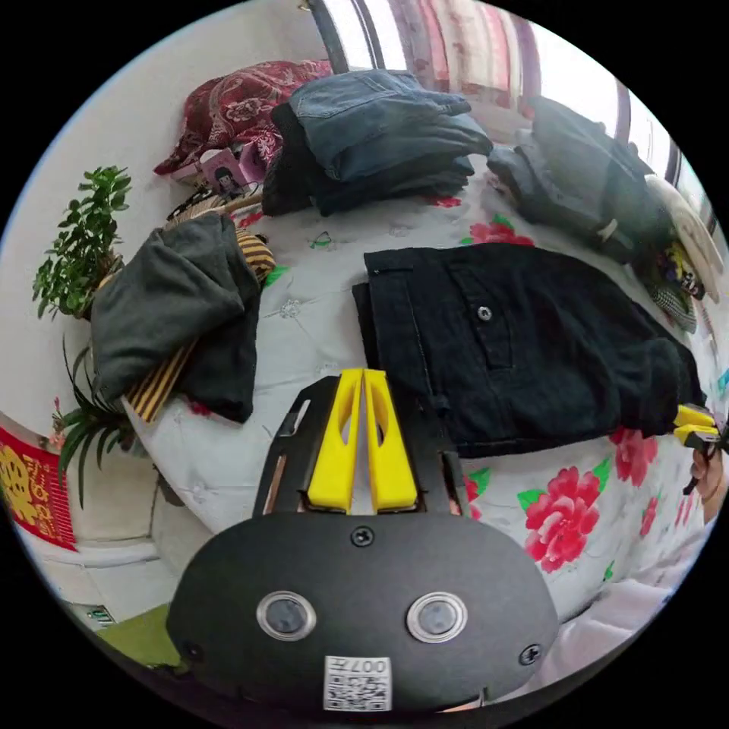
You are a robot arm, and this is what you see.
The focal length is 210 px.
1. depth of the point at (197, 362)
Report lengths in mm. Roughly is fine. Just the number.
247
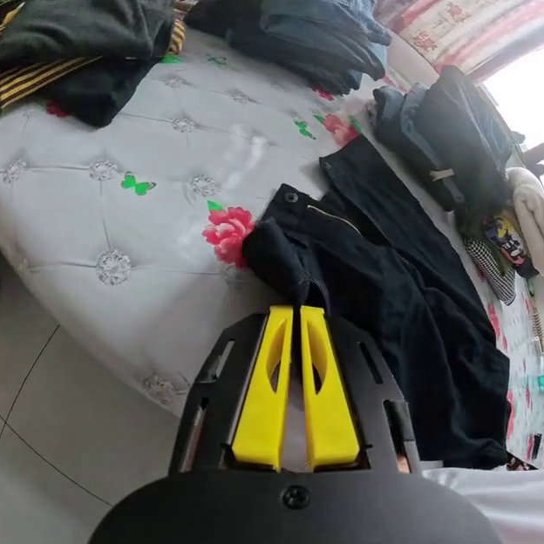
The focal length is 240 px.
2. depth of the point at (159, 310)
Report lengths in mm. Roughly is fine. Just the number.
214
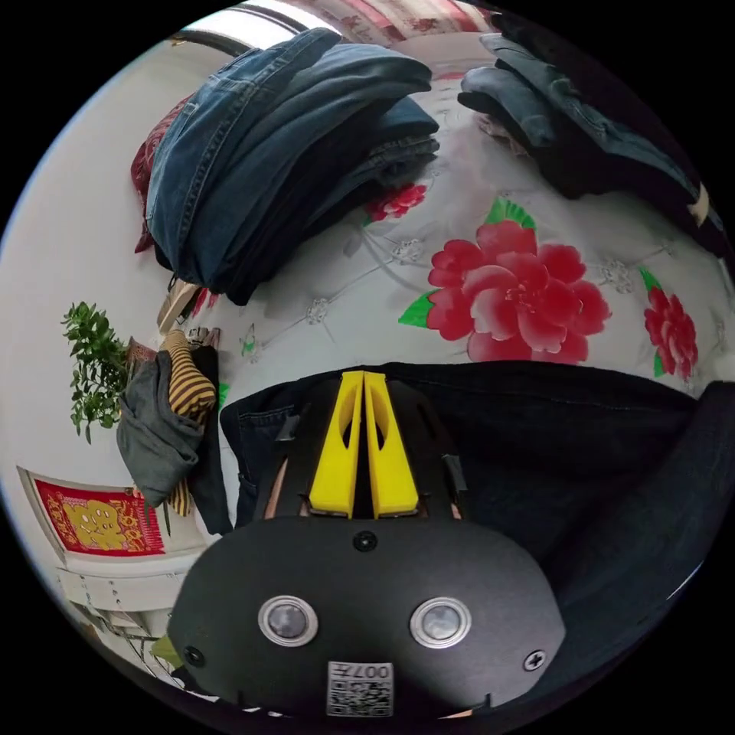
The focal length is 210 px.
3. depth of the point at (268, 281)
Report lengths in mm. Roughly is fine. Just the number.
312
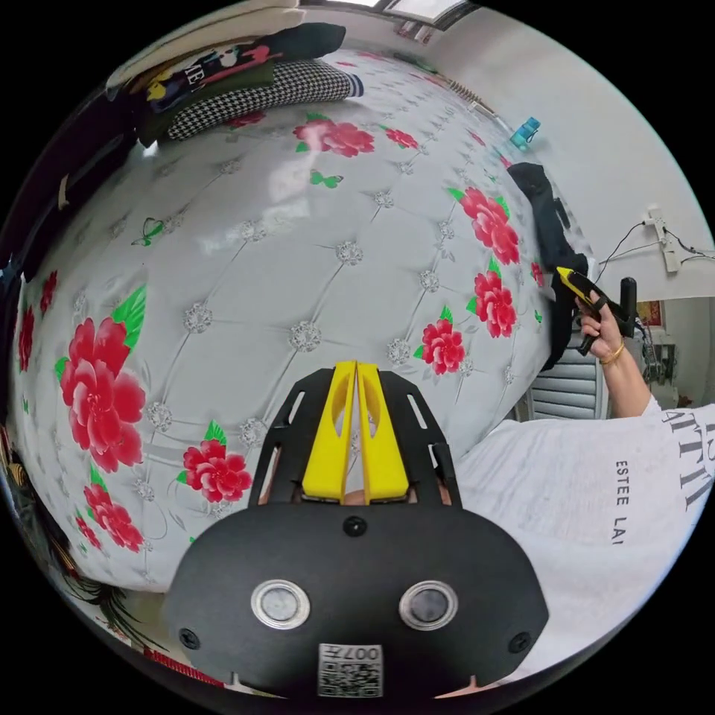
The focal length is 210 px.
4. depth of the point at (364, 285)
Report lengths in mm. Roughly is fine. Just the number.
250
